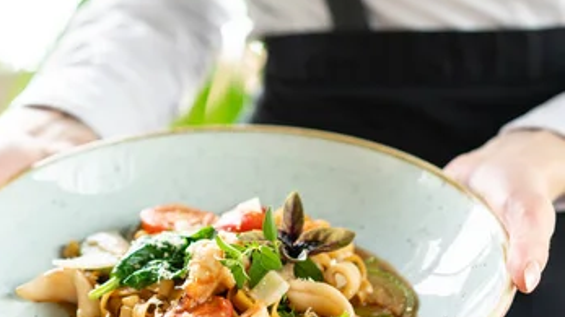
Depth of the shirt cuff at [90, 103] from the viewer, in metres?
Approximately 0.918 metres.
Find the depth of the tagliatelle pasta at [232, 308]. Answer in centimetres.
The depth is 75.7 centimetres.
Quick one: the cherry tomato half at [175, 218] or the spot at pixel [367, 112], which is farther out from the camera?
The spot at pixel [367, 112] is deeper.
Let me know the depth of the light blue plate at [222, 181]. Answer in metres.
0.882 metres or so.
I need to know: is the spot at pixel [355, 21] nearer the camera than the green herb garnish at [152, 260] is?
No.
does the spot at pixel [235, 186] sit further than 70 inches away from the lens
No.
